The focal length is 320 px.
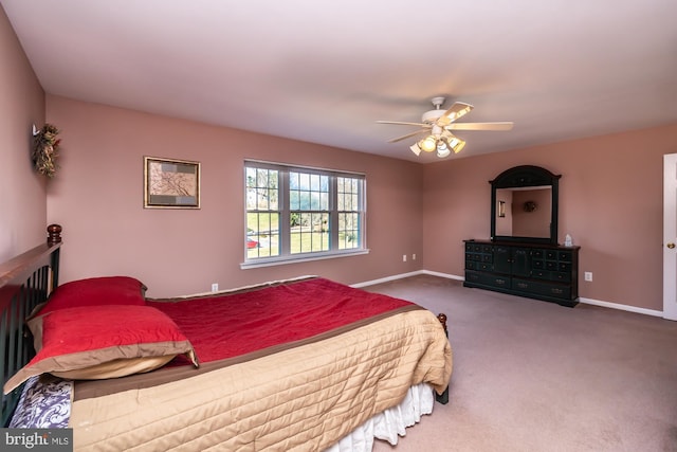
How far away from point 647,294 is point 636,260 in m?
0.43

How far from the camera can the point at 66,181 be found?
2902 mm

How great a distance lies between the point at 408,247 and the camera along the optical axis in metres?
6.13

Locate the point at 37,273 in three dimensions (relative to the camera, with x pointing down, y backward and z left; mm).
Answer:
(282, -1876, 1781)

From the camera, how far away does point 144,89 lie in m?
2.69

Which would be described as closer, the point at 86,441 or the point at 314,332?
the point at 86,441

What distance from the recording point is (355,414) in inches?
63.0

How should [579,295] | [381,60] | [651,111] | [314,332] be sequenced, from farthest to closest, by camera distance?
[579,295], [651,111], [381,60], [314,332]

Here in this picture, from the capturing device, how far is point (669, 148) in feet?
12.3

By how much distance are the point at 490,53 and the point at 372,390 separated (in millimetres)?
2210

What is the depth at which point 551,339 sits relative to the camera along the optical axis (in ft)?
10.4

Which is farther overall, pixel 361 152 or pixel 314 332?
pixel 361 152

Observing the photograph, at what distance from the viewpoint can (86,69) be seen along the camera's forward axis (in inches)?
91.9

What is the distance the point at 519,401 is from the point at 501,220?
369 centimetres

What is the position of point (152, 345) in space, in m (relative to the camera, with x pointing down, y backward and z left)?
(0.46, -1.22, 0.71)

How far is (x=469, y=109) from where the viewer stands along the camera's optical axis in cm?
229

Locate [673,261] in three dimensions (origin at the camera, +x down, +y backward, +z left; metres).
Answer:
(0.41, -3.60, -3.80)

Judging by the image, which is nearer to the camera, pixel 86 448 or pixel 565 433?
pixel 86 448

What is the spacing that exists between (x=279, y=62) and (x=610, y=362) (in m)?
3.59

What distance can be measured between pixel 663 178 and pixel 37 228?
630cm

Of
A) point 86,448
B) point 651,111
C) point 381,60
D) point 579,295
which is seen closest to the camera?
point 86,448

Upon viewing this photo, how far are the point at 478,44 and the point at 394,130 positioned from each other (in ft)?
6.47

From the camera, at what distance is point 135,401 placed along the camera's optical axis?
109 centimetres
